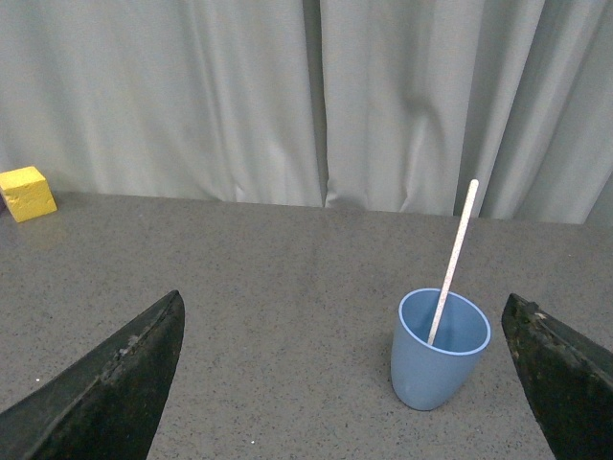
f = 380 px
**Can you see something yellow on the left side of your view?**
yes, there is

**Now find how far pixel column 64, row 345 is from the block at column 26, row 192. Give it in inches. Roughly is fine.**
13 inches

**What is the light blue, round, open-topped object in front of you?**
a cup

**Tell me the distance from the viewpoint to the block at column 26, row 192. Give it in inches. Roughly is fine.**
23 inches

**What is the depth value of pixel column 564, row 32? Give it in inches. Roughly is fine.**
21 inches

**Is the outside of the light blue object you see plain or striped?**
plain

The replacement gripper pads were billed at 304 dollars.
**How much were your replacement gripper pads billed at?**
304 dollars

